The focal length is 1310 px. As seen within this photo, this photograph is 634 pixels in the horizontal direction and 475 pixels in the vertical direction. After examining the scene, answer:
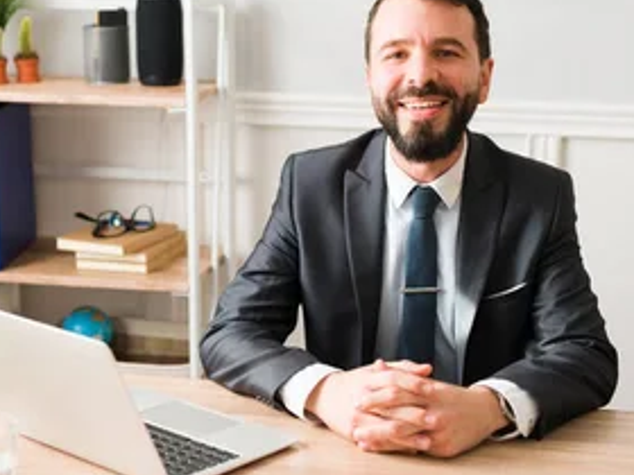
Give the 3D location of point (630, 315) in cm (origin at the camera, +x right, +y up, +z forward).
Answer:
(78, -19, 327)

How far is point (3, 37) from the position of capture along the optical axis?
11.3 ft

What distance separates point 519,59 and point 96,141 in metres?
1.14

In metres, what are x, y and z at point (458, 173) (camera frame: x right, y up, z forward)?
(0.23, 0.10, 2.12)

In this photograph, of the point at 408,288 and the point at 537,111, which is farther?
the point at 537,111

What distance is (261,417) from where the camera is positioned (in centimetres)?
175

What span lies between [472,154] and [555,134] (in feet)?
3.72

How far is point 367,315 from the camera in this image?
208 cm

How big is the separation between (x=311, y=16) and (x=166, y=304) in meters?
0.87

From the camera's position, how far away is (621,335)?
10.8ft

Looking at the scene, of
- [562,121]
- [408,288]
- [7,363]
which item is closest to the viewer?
[7,363]

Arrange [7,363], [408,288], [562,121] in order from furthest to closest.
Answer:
[562,121] > [408,288] > [7,363]

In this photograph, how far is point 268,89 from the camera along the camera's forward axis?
11.0 ft

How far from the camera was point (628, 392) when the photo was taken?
10.8 feet

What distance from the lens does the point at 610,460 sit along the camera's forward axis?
1.60 metres

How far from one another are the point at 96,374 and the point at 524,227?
84 centimetres

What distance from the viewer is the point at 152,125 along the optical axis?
347 cm

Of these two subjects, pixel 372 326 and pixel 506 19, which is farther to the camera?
pixel 506 19

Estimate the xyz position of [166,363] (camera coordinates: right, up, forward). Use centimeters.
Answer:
(-40, -34, 350)

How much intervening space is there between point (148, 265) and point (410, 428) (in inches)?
68.1

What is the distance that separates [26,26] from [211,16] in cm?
46

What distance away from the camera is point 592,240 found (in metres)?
3.26

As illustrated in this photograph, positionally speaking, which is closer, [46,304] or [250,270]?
[250,270]
